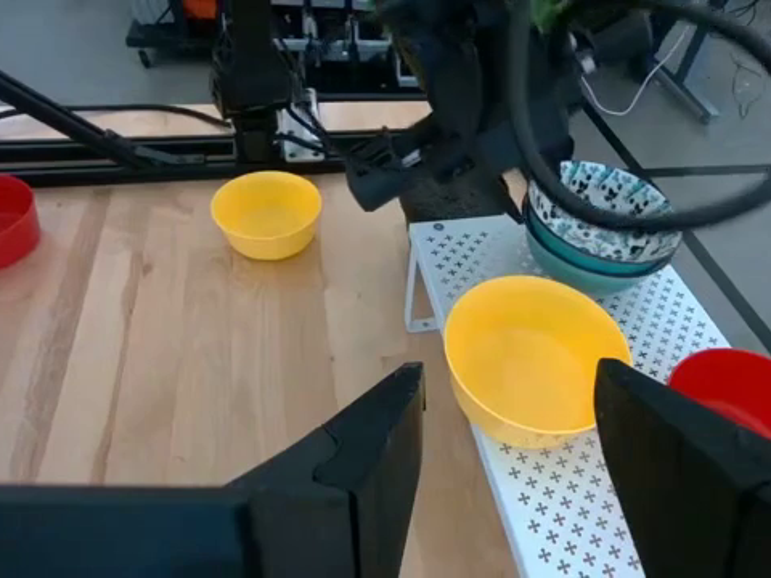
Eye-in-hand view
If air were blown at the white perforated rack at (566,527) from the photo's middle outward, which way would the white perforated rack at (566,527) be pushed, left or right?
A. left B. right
B. right

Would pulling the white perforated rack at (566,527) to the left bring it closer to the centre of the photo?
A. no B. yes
B. yes

